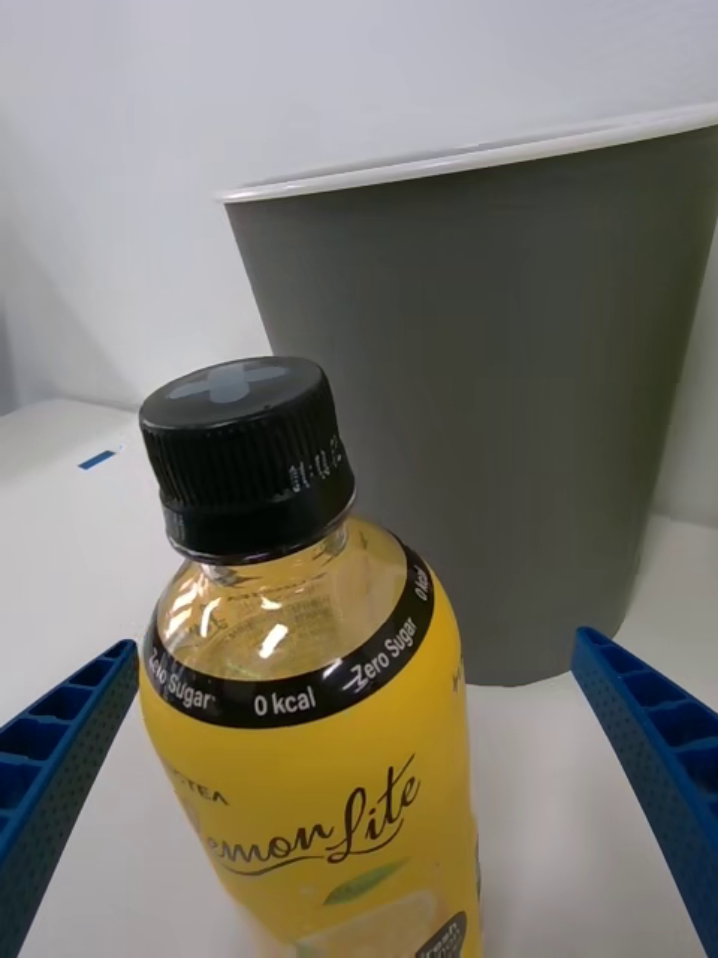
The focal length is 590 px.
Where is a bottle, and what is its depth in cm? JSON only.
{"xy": [310, 699], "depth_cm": 8.9}
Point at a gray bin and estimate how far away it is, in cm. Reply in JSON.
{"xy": [507, 370], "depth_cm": 19.4}
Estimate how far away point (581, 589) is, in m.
0.259
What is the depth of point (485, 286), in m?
0.177
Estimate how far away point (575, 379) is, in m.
0.199
